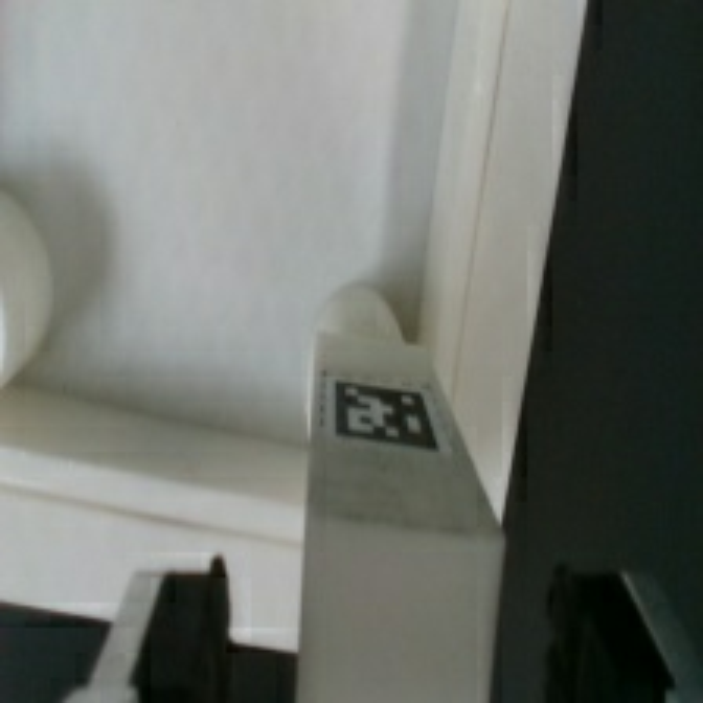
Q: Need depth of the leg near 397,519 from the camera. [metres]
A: around 0.079 metres
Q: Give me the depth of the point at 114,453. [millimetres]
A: around 149 millimetres
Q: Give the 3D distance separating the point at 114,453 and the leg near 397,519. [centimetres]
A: around 10.6 centimetres
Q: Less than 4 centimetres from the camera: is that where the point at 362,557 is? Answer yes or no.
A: no
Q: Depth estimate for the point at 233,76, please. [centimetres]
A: around 15.1 centimetres
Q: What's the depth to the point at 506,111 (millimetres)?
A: around 134 millimetres
